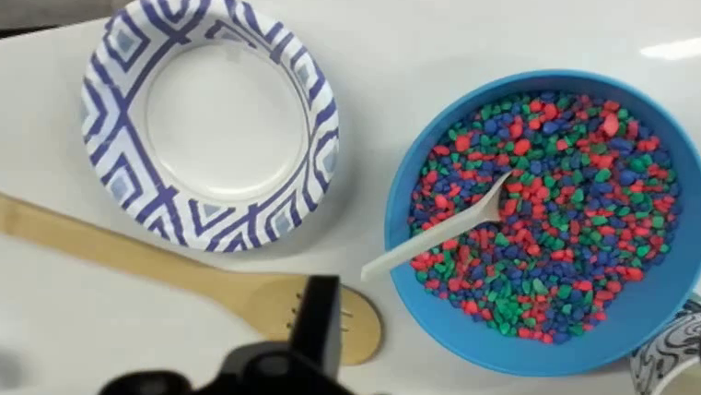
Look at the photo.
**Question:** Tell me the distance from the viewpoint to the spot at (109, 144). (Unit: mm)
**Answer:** 415

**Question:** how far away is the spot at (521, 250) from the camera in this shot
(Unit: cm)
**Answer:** 39.8

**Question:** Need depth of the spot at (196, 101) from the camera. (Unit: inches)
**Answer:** 16.9

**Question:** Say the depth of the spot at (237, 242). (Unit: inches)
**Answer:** 16.4

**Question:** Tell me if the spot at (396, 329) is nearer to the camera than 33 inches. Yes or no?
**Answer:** yes

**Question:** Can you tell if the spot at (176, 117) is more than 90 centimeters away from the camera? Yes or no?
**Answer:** no

